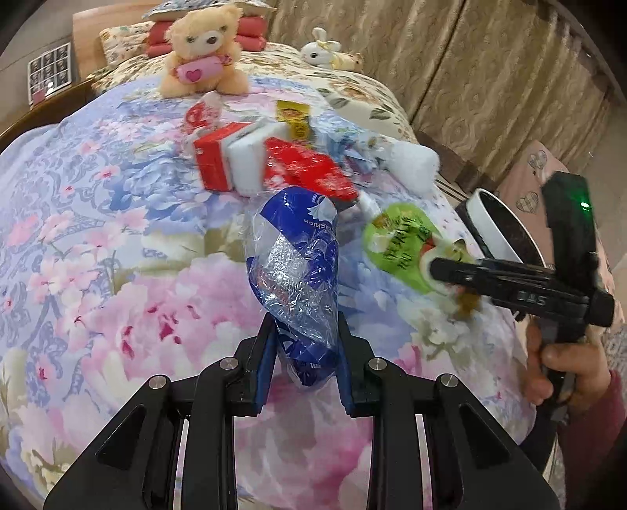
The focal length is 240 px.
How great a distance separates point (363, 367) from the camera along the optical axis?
3.01 inches

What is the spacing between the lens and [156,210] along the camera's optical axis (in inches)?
6.94

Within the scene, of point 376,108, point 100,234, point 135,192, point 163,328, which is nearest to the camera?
point 163,328

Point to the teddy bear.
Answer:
(202, 49)

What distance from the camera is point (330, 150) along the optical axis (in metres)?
0.255

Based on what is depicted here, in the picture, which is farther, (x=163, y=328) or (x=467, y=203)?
(x=467, y=203)

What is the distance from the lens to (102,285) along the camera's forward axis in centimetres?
12.5

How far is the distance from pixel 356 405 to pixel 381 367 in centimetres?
1.6

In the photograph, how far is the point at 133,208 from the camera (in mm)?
172

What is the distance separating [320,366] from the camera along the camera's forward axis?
0.092 metres

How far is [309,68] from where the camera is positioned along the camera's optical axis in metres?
0.706

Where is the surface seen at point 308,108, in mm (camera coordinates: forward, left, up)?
(271, -9, 193)

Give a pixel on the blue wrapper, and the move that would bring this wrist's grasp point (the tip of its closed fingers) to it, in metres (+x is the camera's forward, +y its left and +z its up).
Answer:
[297,274], offset (-0.025, 0.002, 0.028)

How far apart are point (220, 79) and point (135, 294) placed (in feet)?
1.425

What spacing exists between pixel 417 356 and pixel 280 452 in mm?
110

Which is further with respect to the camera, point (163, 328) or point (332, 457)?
point (163, 328)

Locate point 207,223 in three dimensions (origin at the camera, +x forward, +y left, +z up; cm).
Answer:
(18.1, 7.5, 2.7)

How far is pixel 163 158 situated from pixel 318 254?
0.223m

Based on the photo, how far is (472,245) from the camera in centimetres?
25.9

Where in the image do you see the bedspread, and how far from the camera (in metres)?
[98, 243], 0.142 metres
